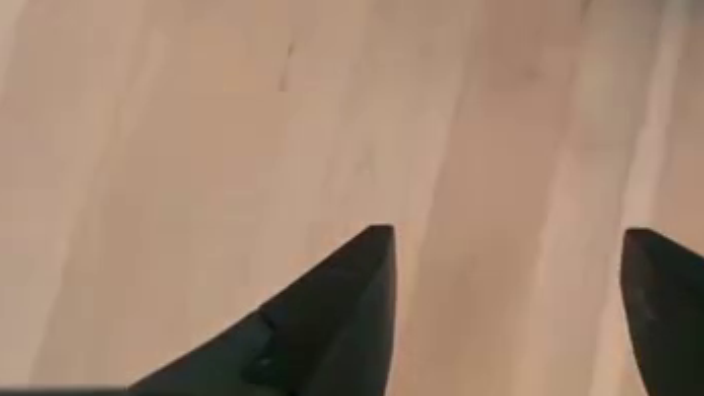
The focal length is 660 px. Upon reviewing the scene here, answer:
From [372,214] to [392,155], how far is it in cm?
2.6

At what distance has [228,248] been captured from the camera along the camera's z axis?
280mm

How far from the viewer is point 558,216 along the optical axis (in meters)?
0.269

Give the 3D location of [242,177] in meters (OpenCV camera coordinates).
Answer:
(-0.044, -0.009, 0.283)

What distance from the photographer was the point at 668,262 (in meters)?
0.091

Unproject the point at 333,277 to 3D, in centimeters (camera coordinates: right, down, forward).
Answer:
(-0.2, 1.1, 9.2)

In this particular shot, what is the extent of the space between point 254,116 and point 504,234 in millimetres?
115

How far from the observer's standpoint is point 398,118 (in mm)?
280

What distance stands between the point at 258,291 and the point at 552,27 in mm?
167

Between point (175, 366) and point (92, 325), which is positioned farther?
point (92, 325)

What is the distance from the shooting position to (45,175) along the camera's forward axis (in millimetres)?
290

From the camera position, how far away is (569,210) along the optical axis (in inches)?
10.59

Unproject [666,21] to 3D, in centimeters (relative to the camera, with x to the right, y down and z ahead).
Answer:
(14.0, -7.9, 27.4)

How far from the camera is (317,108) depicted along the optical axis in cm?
28.3

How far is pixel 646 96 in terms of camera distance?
0.271 metres

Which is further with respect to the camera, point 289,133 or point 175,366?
point 289,133

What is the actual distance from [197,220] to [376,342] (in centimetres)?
19.8

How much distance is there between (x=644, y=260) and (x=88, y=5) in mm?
271

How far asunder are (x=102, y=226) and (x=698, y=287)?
0.817 feet

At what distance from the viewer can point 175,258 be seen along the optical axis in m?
0.281

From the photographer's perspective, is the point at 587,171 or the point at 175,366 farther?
the point at 587,171
